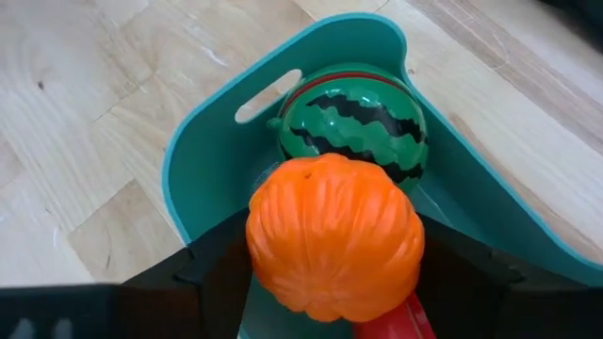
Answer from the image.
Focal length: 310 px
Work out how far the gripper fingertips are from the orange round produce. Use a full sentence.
The gap between the jaw tips and the orange round produce is about 0.038m.

